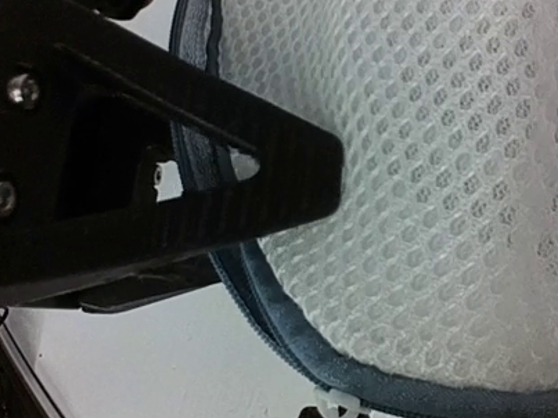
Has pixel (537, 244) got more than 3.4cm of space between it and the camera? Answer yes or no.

Yes

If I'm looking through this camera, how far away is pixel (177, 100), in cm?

8.6cm.

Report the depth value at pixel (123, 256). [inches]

It's roughly 3.2in from the lens.

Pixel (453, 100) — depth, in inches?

That's 3.8in.

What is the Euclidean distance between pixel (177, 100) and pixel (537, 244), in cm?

Straight line: 7.6cm.

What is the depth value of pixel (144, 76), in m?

0.085m, roughly.

